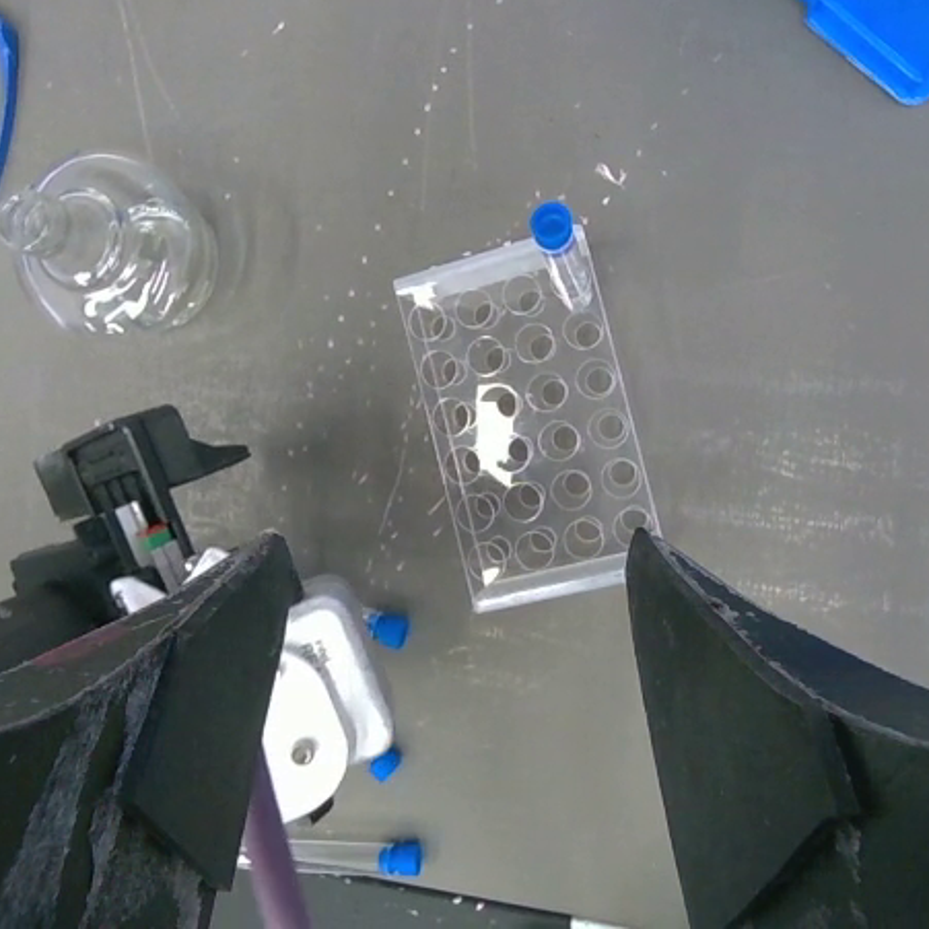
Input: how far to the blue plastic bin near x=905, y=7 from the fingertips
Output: Roughly 9.6 in.
